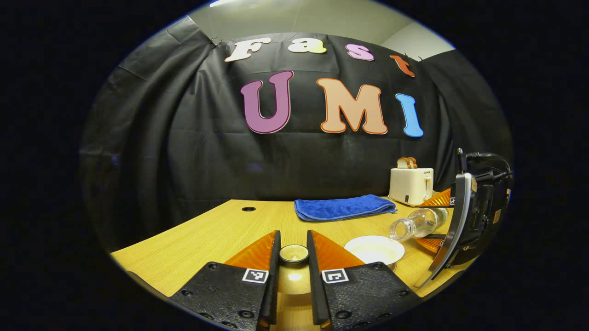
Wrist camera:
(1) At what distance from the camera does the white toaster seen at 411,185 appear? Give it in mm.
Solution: 410
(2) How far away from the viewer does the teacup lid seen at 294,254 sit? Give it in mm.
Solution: 104
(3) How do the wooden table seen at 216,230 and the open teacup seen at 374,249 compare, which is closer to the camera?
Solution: open teacup
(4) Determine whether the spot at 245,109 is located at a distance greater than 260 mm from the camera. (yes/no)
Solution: yes
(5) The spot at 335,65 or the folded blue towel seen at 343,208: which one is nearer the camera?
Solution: folded blue towel seen at 343,208
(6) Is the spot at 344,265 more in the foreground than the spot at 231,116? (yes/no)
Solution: yes
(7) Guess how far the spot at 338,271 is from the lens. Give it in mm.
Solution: 64
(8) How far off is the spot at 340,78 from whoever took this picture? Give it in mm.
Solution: 571
